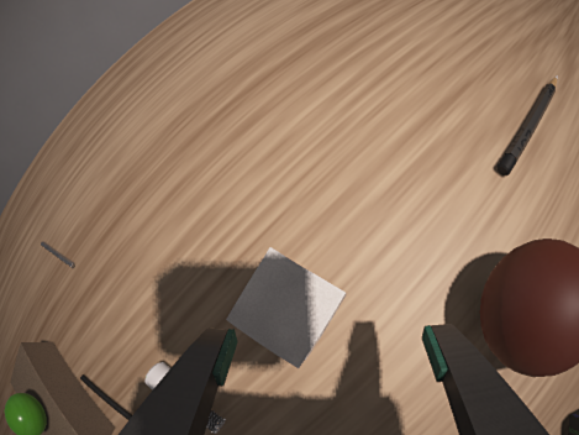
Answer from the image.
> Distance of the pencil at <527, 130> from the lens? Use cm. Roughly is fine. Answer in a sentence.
From where the picture was taken, the pencil at <527, 130> is about 13 centimetres away.
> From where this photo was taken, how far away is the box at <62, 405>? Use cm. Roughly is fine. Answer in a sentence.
Relative to the camera, the box at <62, 405> sits at a depth of 11 centimetres.
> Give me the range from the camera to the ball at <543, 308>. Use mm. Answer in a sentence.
In this image, the depth of the ball at <543, 308> is roughly 67 millimetres.
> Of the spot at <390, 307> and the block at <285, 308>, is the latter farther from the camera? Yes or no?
No
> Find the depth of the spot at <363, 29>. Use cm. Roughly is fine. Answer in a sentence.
The distance from the camera to the spot at <363, 29> is 17 centimetres.
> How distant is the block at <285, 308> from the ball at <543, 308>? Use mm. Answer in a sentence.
The vector from the ball at <543, 308> to the block at <285, 308> has a length of 89 millimetres.
